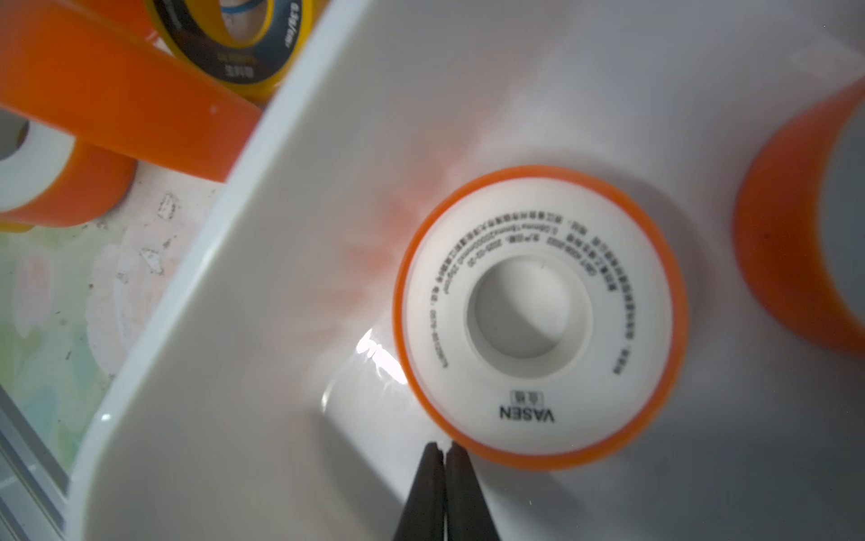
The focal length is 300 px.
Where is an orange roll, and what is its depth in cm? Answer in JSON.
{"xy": [85, 77], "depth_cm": 7.0}
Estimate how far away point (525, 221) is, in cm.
7.5
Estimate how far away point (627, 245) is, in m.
0.07
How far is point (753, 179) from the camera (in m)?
0.08
